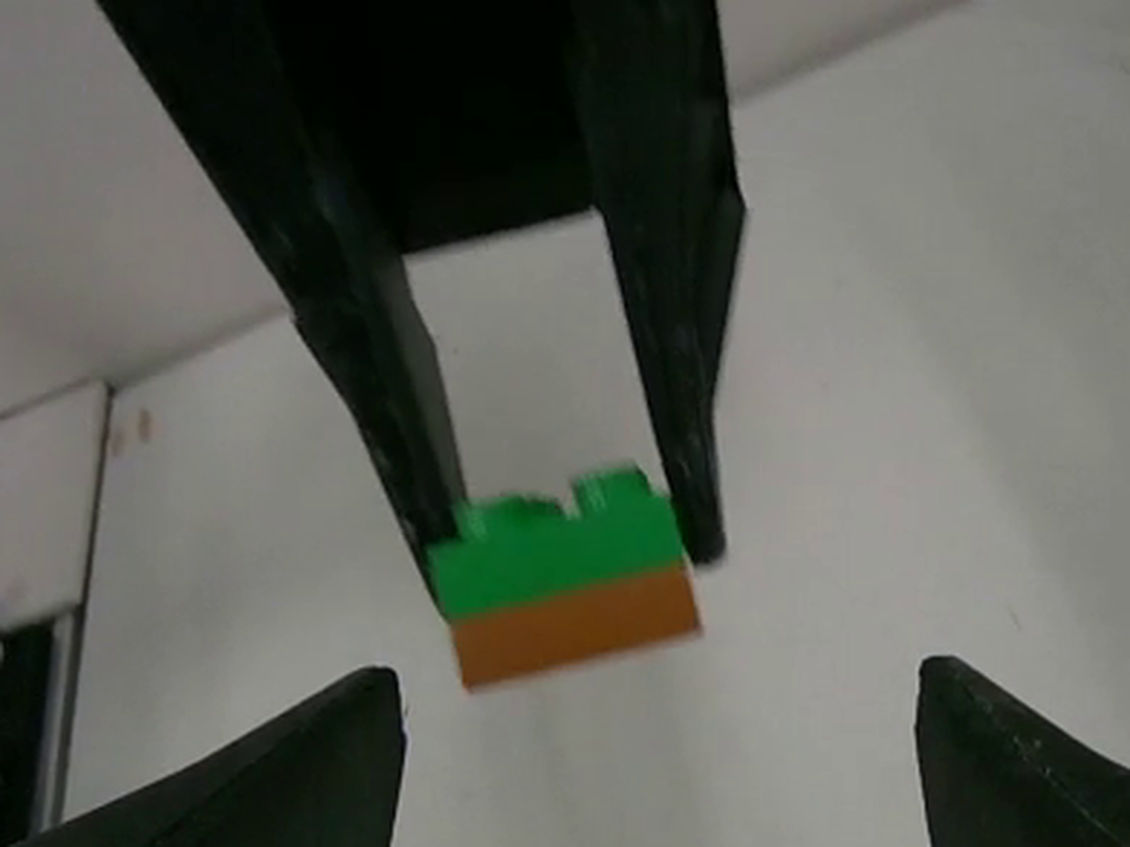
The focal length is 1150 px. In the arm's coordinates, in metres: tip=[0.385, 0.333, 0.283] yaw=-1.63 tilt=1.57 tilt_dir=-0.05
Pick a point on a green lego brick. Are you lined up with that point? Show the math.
Green lego brick: at (524, 547)
Going straight down, the gripper lands at: (659, 688)
Gap right in the picture ~ -0.013 m
Gap up in the picture ~ 0.012 m
Picture right, in the arm's axes = (cos(yaw), sin(yaw)) = (cos(-1.63), sin(-1.63)) = (-0.059, -0.998)
Picture up, in the arm's axes = (-sin(yaw), cos(yaw)) = (0.998, -0.059)
Move = gap right * picture right + gap up * picture up = -0.013 * (-0.059, -0.998) + 0.012 * (0.998, -0.059) = (0.013, 0.012) m
Target = tip + move = (0.385, 0.333) + (0.013, 0.012) = (0.398, 0.345) m
Distance to move = sqrt(0.013**2 + 0.012**2) = 0.018 m
Lined up (within 0.02 m)? 0.018 < 0.02, so yes
